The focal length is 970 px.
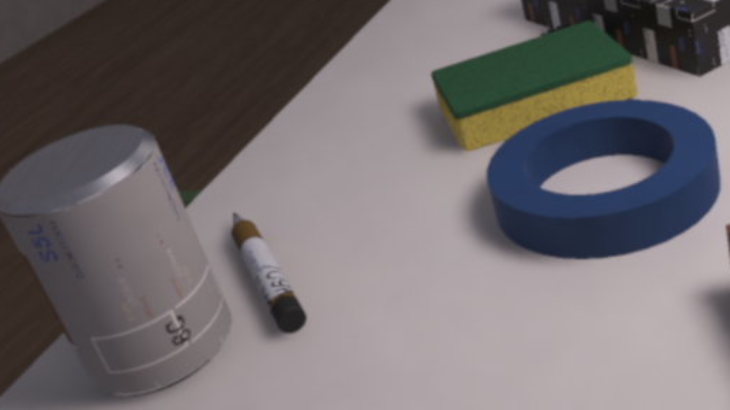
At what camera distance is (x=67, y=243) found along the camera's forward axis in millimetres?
418

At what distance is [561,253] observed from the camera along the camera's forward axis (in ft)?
1.51

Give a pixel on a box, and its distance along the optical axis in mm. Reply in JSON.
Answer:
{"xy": [641, 7], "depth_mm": 596}

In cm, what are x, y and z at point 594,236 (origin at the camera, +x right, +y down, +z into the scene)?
(10.6, 1.4, 44.6)

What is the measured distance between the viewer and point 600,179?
51.1cm

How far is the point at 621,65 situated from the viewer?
565 mm

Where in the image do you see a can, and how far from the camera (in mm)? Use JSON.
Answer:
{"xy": [117, 258], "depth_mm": 426}

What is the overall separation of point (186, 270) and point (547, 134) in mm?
204

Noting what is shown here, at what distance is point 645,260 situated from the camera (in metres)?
0.44

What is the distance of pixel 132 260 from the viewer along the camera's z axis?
1.409 ft

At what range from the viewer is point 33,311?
7.536 ft

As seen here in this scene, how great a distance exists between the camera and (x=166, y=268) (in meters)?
0.44

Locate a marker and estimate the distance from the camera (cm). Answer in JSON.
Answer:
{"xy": [267, 275], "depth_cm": 49.6}

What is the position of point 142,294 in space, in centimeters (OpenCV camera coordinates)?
(-9.8, 3.9, 43.7)
